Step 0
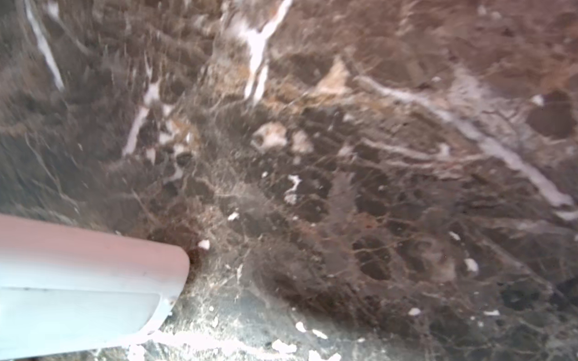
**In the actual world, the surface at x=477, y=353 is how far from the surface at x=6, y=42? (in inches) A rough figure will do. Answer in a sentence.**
The Euclidean distance from the surface at x=477, y=353 to the surface at x=6, y=42 measures 11 inches.

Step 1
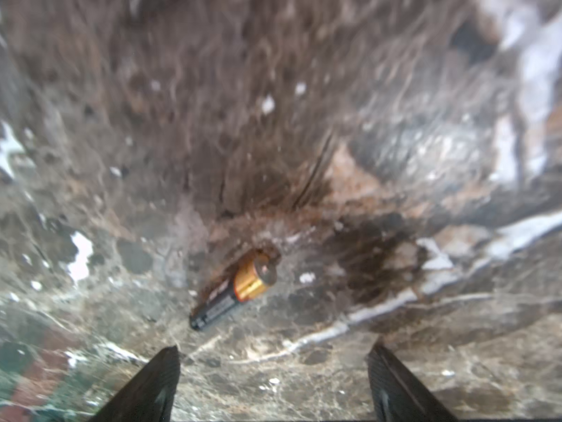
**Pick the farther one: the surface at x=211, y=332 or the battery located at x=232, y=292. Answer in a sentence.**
In this photo, of the surface at x=211, y=332 and the battery located at x=232, y=292, the more distant one is the surface at x=211, y=332.

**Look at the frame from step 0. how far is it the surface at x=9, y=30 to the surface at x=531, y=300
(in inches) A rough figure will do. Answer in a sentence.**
A straight line from the surface at x=9, y=30 to the surface at x=531, y=300 would be 12 inches long.

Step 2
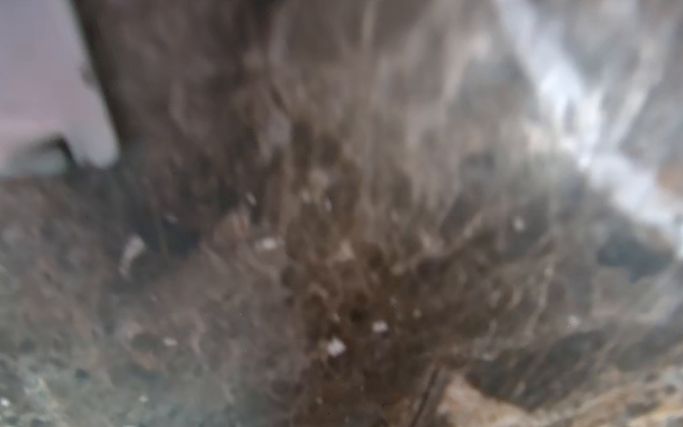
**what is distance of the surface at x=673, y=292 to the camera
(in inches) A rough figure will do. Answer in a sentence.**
The surface at x=673, y=292 appears at a camera distance of 2 inches.

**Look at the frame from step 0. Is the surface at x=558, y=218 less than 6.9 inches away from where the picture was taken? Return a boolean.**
true

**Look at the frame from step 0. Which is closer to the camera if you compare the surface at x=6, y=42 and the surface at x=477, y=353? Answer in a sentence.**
From the camera's viewpoint, the closer of the surface at x=6, y=42 and the surface at x=477, y=353 is the surface at x=477, y=353.

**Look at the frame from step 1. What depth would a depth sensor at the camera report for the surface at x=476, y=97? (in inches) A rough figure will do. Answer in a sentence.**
The surface at x=476, y=97 has a depth from the camera of 2 inches.

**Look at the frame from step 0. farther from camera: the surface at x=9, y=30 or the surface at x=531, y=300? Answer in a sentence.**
Of the surface at x=9, y=30 and the surface at x=531, y=300, the more remote from the camera is the surface at x=9, y=30.

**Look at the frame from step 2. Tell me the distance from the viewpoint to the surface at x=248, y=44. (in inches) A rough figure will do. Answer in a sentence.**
The surface at x=248, y=44 has a depth from the camera of 2 inches.

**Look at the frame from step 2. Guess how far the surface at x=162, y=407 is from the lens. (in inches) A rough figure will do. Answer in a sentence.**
From the lens, the surface at x=162, y=407 is about 3 inches away.

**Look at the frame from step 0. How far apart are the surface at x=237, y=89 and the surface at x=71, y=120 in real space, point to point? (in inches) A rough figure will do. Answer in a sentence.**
The distance separating the surface at x=237, y=89 and the surface at x=71, y=120 is roughly 4 inches.

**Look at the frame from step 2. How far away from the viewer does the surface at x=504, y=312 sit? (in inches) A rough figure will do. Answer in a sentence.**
The distance between the lens and the surface at x=504, y=312 is 2 inches.

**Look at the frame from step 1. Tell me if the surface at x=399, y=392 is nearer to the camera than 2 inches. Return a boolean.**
false

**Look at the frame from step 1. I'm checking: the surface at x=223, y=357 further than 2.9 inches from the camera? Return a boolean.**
true

